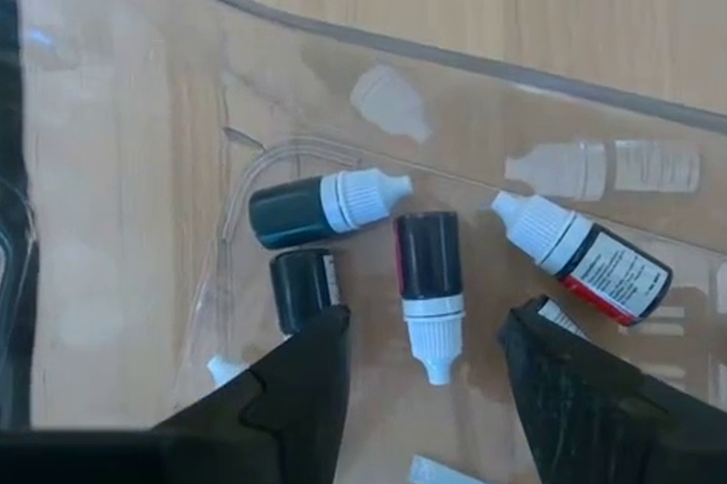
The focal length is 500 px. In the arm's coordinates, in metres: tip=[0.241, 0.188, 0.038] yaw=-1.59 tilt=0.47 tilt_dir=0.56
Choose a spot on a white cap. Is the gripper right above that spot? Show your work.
White cap: pixel (435, 336)
Where the gripper would land: (451, 324)
Offset right in the picture: about -0.005 m
Offset up in the picture: about -0.003 m
Picture right, in the arm's axes = (cos(yaw), sin(yaw)) = (cos(-1.59), sin(-1.59)) = (-0.019, -1.000)
Picture up, in the arm's axes = (-sin(yaw), cos(yaw)) = (1.000, -0.019)
Move = offset right * picture right + offset up * picture up = -0.005 * (-0.019, -1.000) + (-0.003) * (1.000, -0.019) = (-0.003, 0.005) m
Target = tip + move = (0.241, 0.188) + (-0.003, 0.005) = (0.238, 0.193) m
Length of the move = sqrt((-0.003)^2 + 0.005^2) = 0.006 m
Lined up (within 0.02 m)? 0.006 < 0.02, so yes
